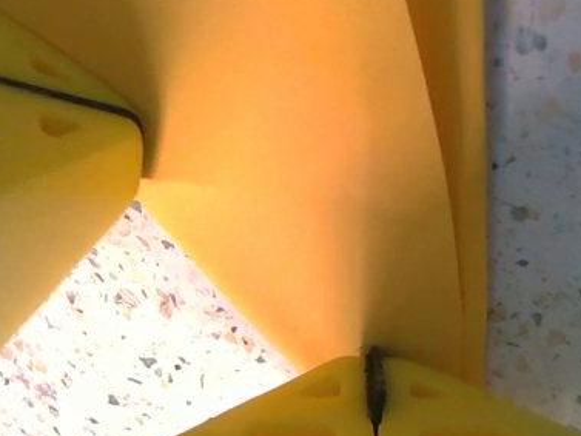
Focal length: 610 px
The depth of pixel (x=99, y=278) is 4.7 inches.
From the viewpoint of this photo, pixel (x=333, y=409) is 3.0 inches away.
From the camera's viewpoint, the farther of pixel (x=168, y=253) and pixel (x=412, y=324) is pixel (x=168, y=253).
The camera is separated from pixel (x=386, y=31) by 2.7 inches.
